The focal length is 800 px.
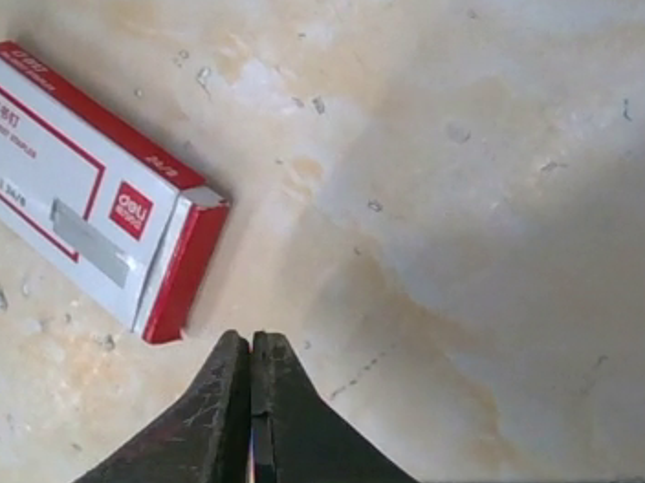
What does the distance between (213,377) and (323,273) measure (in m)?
0.05

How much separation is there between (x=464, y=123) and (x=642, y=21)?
0.105 ft

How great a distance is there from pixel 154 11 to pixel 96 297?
0.217 ft

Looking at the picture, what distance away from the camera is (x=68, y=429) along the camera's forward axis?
8.59 inches

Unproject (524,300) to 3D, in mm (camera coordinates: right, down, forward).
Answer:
(35, 10, 141)

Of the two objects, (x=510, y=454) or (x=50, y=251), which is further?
(x=50, y=251)

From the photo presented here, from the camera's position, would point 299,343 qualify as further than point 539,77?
Yes

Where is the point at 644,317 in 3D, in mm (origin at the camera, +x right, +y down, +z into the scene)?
(52, 12, 132)

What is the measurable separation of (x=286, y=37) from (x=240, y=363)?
66mm

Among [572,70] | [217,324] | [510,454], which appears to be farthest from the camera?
[217,324]

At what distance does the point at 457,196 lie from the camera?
0.14 metres

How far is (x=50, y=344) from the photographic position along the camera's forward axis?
0.700ft

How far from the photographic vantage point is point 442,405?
0.15 metres

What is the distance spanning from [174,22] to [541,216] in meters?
0.09

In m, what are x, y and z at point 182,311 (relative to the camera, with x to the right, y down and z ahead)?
(-0.032, 0.016, 0.180)

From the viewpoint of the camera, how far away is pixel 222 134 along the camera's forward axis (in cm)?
16.6

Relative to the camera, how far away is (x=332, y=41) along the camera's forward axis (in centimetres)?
14.8

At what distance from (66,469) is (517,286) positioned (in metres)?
0.15

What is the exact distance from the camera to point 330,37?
148 millimetres

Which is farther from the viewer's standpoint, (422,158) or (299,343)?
(299,343)

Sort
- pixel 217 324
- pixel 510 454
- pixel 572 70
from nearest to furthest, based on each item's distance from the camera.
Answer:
pixel 572 70, pixel 510 454, pixel 217 324

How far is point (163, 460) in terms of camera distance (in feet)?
0.27

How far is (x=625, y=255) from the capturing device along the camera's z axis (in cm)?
13.1
